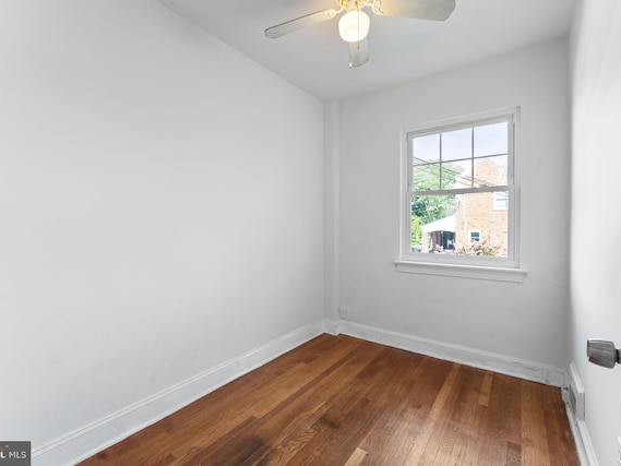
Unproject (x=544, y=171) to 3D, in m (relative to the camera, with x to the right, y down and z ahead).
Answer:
(1.77, -0.46, 2.41)

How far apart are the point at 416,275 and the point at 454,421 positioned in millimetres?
1307

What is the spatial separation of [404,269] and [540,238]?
1.10 meters

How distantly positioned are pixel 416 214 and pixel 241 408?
89.0 inches

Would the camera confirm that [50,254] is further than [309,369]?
No

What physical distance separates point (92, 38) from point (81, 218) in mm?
960

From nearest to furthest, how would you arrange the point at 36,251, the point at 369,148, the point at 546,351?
1. the point at 36,251
2. the point at 546,351
3. the point at 369,148

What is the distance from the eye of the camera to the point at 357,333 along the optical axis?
333 centimetres

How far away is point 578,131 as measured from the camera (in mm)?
1948

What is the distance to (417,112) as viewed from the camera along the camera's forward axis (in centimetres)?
295

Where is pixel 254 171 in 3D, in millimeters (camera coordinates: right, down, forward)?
(-477, -522, 2661)

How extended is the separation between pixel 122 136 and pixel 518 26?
271cm

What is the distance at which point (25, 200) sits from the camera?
4.70 ft

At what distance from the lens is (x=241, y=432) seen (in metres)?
1.84

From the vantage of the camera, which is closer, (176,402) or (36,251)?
(36,251)

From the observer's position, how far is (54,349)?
1.53 meters

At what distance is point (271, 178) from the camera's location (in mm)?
2825

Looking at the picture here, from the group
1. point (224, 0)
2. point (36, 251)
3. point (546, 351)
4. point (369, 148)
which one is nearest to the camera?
point (36, 251)

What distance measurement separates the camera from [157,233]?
6.40 ft

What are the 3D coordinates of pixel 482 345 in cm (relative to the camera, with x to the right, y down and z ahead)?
(146, 96, 269)

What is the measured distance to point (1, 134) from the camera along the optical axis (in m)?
1.36

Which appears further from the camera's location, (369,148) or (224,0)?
(369,148)

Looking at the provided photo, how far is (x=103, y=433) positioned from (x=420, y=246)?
109 inches
